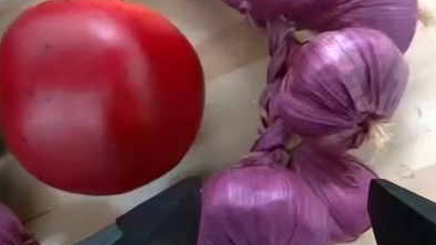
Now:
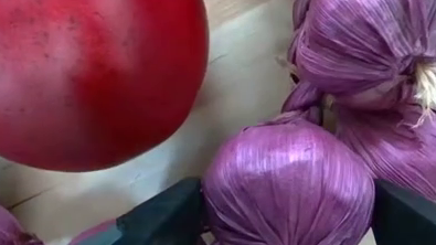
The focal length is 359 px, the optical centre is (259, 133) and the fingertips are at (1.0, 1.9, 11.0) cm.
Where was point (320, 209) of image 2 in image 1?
[293, 237]
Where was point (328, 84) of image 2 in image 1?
[305, 126]
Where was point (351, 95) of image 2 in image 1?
[321, 137]
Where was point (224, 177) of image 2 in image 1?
[217, 209]
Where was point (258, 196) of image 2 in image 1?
[246, 227]
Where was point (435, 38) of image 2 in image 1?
[384, 101]
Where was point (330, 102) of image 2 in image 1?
[292, 145]
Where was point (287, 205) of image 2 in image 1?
[269, 234]
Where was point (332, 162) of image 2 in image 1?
[302, 200]
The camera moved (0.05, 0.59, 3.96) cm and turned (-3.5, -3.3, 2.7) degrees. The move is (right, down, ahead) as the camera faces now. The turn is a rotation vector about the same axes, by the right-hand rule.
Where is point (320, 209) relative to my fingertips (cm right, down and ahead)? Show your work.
Match in image 1: (293, 237)
Lens distortion: small
Without the rotation = (293, 237) rotated by (3.5, 3.3, -2.7) degrees = (318, 212)
Parallax in y = 212 - 209 = 3 px, too small to triangulate
Estimated depth ≈ 9.2 cm
Right of the camera = (x - centre x) · depth / focal length = (320 - 259) · 9.2 / 359 = 1.6 cm
Down from the camera = (y - centre y) · depth / focal length = (209 - 133) · 9.2 / 359 = 1.9 cm
Offset = (right, down, depth) - fingertips = (1.6, 1.9, 9.2) - (1.0, 1.9, 11.0) = (0.6, 0.0, -1.8) cm
Between the fingers? yes
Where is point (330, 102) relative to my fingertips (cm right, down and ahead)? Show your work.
Match in image 1: (292, 145)
Lens distortion: small
Without the rotation = (292, 145) rotated by (3.5, 3.3, -2.7) degrees = (313, 121)
Parallax in y = 121 - 102 = 19 px
Pixels from centre = 121 - 133 = -12 px
Depth = (focal length · move down - pixels from centre · move ahead) / parallax = (359 · 0.59 - (-12) · 3.96) / 19 = (211.81 - (-47.52)) / 19 = 259.33 / 19 = 13.6 cm
Right of the camera = (x - centre x) · depth / focal length = (330 - 259) · 13.6 / 359 = 2.7 cm
Down from the camera = (y - centre y) · depth / focal length = (102 - 133) · 13.6 / 359 = -1.2 cm
Offset = (right, down, depth) - fingertips = (2.7, -1.2, 13.6) - (1.0, 1.9, 11.0) = (1.7, -3.1, 2.6) cm
Between the fingers? no
